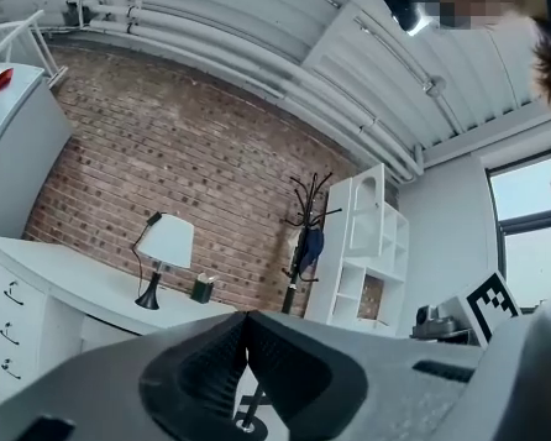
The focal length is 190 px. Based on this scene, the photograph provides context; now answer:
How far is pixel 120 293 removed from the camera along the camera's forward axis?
56.4 cm

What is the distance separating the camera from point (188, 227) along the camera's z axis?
650 mm

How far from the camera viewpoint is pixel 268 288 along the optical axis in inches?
52.46

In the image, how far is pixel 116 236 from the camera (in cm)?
90.0

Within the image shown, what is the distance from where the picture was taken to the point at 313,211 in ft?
5.371

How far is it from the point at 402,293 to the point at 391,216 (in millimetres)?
771

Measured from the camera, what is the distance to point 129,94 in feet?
3.363

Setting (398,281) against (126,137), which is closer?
(126,137)

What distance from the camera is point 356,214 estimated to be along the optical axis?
4.344 feet

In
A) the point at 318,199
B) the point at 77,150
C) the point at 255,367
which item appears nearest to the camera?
the point at 255,367

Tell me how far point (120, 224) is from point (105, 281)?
1.503ft

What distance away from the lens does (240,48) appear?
3.877ft

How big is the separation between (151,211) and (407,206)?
278.4 cm

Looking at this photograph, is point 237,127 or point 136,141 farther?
point 237,127

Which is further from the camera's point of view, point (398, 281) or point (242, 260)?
point (398, 281)

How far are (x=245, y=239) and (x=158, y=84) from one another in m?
1.476

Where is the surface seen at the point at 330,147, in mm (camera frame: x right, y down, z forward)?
(595, -765, 1914)

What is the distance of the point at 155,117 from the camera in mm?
1112

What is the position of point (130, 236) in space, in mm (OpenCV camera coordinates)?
(-891, 103, 943)

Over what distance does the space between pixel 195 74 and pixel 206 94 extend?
0.873 ft

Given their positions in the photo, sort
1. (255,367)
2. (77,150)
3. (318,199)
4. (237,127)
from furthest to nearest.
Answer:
(318,199) > (237,127) > (77,150) > (255,367)

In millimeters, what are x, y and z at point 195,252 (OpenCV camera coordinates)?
(-512, 212, 1128)

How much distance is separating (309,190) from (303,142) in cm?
48.7
